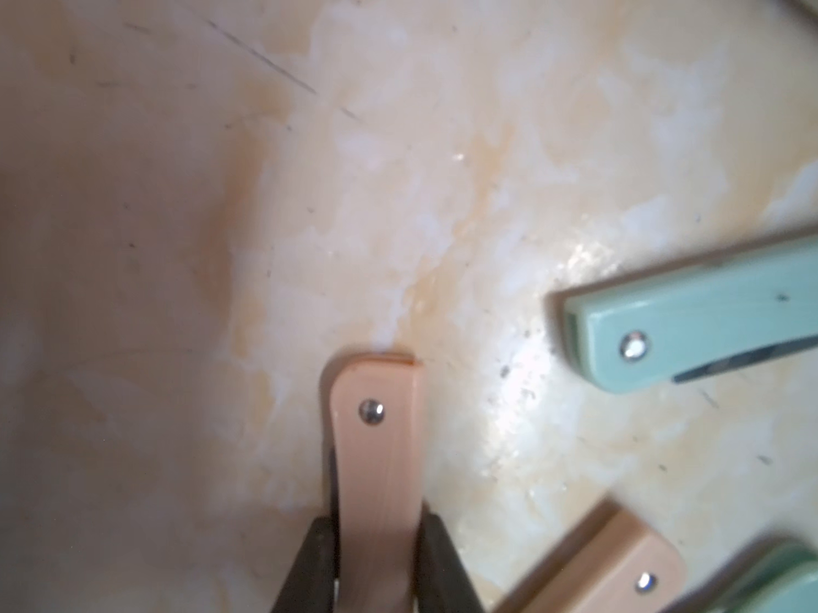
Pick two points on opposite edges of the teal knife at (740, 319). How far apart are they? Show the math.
True span ≈ 2.5 cm
Opposite edges: (725, 258), (752, 363)
Apparent span = √((752 - 725)² + (363 - 258)²) = 108 px
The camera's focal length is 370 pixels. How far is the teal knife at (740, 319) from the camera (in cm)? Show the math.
Depth = focal length · true span / apparent span = 370 · 2.5 / 108 = 8.6 cm
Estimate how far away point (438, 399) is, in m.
0.091
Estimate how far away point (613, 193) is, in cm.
8.3
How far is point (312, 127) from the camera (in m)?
0.082
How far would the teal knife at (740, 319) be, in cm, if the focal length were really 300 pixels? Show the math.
Depth = focal length · true span / apparent span = 300 · 2.5 / 108 = 6.9 cm
